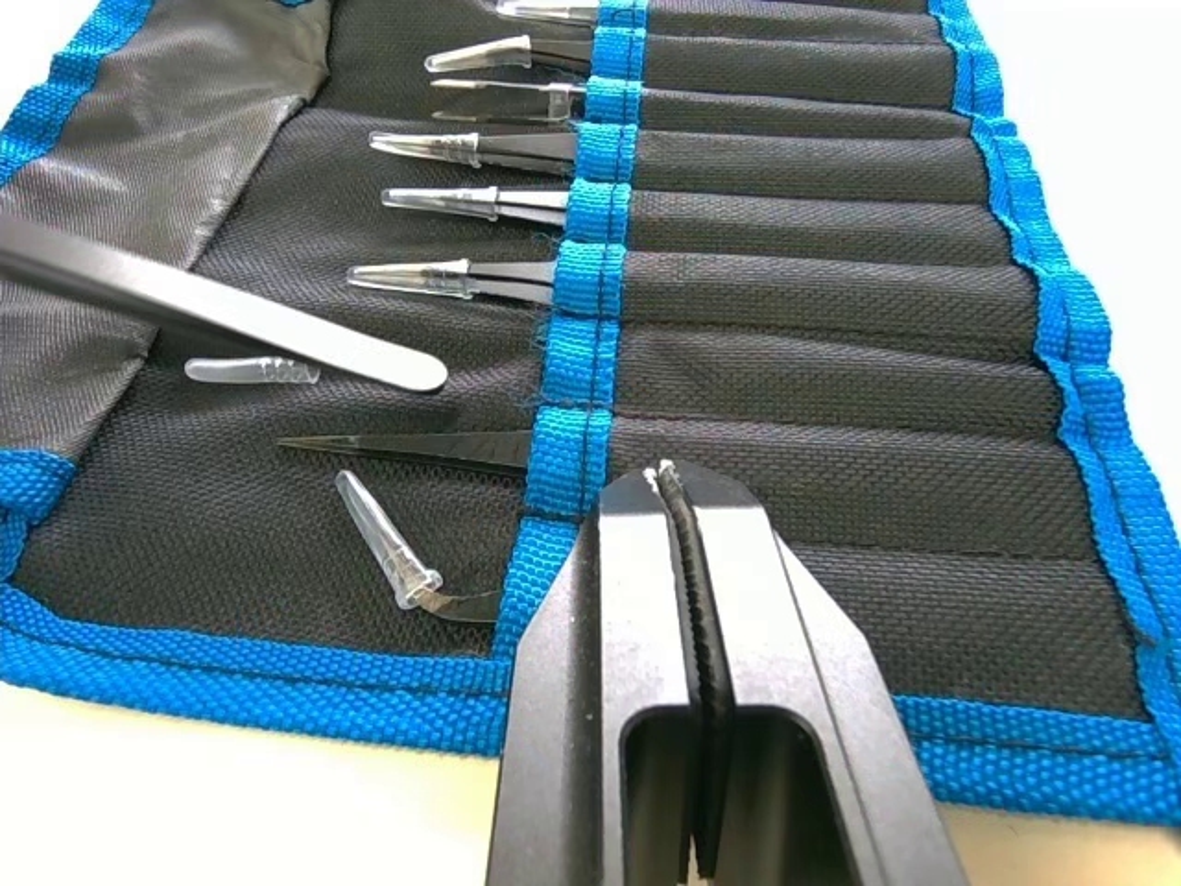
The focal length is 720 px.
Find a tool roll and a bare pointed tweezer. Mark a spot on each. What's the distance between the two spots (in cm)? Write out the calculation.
Tool roll: at (822, 299), depth ~ 13.0 cm
Bare pointed tweezer: at (543, 207), depth ~ 14.5 cm
Offset in the image plane ~ 5.6 cm
Depth offset = 14.5 - 13.0 = 1.5 cm
Distance = sqrt(offset in the image plane**2 + depth offset**2) = sqrt(5.6**2 + 1.5**2) = 5.8 cm
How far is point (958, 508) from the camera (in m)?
0.106
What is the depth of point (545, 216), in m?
0.145
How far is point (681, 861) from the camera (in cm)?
6.5
